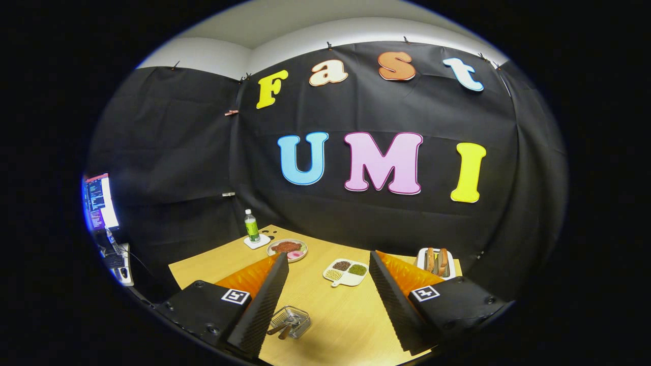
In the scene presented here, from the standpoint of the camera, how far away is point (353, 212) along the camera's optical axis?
0.814 metres

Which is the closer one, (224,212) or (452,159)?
(452,159)

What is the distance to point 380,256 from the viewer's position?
128 mm

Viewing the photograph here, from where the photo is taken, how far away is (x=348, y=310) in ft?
1.225

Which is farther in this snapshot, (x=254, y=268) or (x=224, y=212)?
(x=224, y=212)

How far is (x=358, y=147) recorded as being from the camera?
0.714 m

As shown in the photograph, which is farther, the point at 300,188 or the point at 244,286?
the point at 300,188

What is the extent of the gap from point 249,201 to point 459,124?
140.3cm

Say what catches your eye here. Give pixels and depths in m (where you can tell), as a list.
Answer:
- wire cutlery holder (290, 321)
- table (315, 300): 0.435 m

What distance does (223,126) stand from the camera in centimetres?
99.1

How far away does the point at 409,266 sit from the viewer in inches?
4.08

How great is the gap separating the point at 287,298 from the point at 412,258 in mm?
584

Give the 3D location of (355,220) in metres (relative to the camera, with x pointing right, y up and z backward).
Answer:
(0.130, -0.180, -0.819)

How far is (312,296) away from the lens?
0.456 meters

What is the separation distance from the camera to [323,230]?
93.1 cm

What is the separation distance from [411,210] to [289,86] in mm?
1008

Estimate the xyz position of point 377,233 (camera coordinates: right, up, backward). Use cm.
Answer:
(23.7, -24.8, -78.0)

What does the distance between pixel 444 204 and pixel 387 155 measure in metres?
0.355
